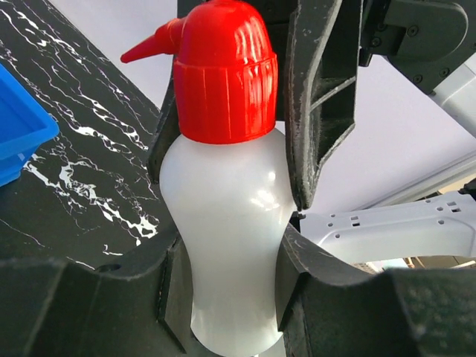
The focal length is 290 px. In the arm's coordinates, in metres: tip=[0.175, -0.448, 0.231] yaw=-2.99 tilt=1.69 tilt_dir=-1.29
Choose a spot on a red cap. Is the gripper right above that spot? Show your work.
Red cap: at (225, 65)
Going straight down, the gripper lands at: (50, 338)
Gap right in the picture ~ -0.062 m (measured in the arm's xy plane; from this camera angle, the point appears right of the landing spot)
Gap up in the picture ~ -0.023 m (measured in the arm's xy plane; from this camera angle, the point appears above the landing spot)
Picture right, in the arm's axes = (cos(yaw), sin(yaw)) = (cos(-2.99), sin(-2.99)) = (-0.989, -0.151)
Picture up, in the arm's axes = (-sin(yaw), cos(yaw)) = (0.151, -0.989)
Move = gap right * picture right + gap up * picture up = -0.062 * (-0.989, -0.151) + (-0.023) * (0.151, -0.989) = (0.058, 0.032) m
Target = tip + move = (0.175, -0.448) + (0.058, 0.032) = (0.233, -0.416) m
Length of the move = sqrt(0.058**2 + 0.032**2) = 0.066 m
Lined up (within 0.02 m)? 0.066 >= 0.02, so no
